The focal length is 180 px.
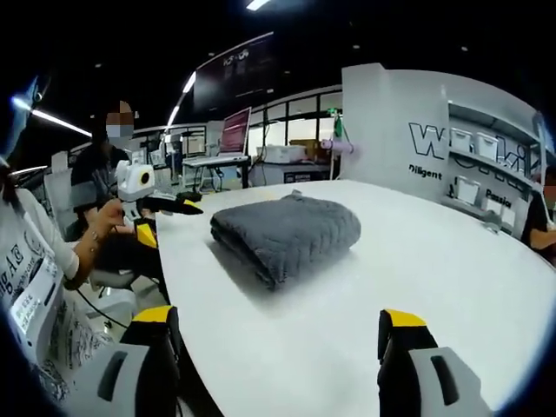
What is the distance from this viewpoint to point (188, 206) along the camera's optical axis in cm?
35.6

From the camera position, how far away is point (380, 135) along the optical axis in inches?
84.03

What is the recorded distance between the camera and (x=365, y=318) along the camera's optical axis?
0.163 m

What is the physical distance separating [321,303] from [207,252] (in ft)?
0.648

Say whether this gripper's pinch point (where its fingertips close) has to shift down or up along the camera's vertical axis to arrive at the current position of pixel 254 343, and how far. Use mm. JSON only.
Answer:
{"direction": "down", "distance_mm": 54}

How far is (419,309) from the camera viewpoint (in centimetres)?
15.8

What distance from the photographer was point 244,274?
0.779ft

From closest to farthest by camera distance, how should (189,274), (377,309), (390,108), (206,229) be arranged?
(377,309) → (189,274) → (206,229) → (390,108)

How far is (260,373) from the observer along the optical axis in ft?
0.363

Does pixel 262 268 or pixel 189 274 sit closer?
pixel 262 268

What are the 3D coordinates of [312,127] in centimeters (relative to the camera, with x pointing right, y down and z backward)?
(74.8, -214.9, -363.3)

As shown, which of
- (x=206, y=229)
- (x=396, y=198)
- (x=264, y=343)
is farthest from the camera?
(x=396, y=198)

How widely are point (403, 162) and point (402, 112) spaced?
2.518 feet

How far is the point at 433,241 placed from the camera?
0.323 meters

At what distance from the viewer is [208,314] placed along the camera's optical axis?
0.552ft

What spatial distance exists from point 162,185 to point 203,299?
11.677 ft

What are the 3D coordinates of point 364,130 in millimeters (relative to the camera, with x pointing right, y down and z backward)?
(1276, -1386, -2262)

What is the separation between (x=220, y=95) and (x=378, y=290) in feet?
3.350

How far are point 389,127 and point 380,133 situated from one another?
18.7 cm

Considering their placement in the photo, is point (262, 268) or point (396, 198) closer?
point (262, 268)

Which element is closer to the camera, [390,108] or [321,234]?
[321,234]

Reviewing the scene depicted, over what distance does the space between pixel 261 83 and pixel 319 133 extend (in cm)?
337.7

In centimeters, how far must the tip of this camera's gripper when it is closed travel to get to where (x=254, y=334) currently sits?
6.5

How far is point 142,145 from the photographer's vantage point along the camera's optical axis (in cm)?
435.0

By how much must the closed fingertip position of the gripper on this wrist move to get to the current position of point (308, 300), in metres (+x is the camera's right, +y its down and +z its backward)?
(0.023, 0.032, -0.068)

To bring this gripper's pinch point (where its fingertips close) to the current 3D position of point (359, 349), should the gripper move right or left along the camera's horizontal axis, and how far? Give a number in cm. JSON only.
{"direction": "right", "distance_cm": 6.3}

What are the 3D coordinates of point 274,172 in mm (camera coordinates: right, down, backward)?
(-49, -672, -2337)
